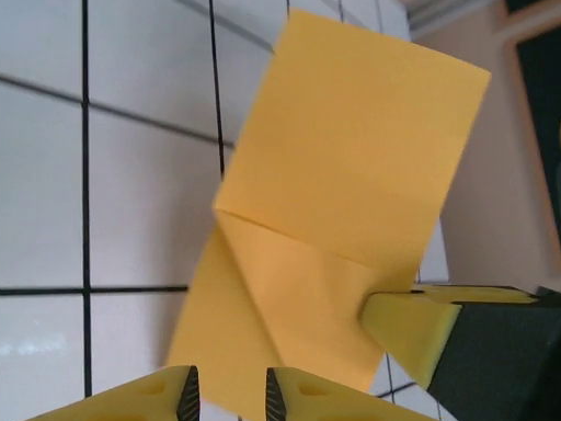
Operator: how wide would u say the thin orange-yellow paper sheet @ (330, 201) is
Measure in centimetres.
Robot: 9.3 centimetres.
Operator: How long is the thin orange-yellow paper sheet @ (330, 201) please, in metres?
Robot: 0.193 metres.
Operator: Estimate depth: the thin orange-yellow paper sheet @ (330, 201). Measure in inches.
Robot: 7.6 inches.
